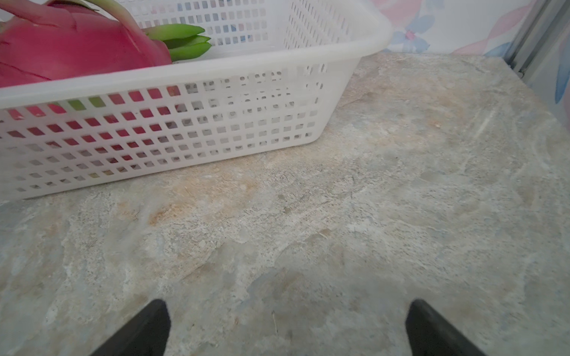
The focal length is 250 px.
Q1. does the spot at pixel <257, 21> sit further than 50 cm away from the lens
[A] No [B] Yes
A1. [A]

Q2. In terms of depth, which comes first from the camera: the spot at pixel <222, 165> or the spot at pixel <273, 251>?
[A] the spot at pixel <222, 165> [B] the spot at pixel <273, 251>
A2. [B]

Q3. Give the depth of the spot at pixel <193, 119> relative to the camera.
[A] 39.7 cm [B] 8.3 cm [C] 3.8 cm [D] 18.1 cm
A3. [D]

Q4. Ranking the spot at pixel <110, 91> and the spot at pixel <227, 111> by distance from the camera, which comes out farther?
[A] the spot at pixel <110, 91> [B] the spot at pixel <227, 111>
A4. [B]

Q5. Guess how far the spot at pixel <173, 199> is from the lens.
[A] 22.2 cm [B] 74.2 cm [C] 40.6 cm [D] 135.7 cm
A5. [A]

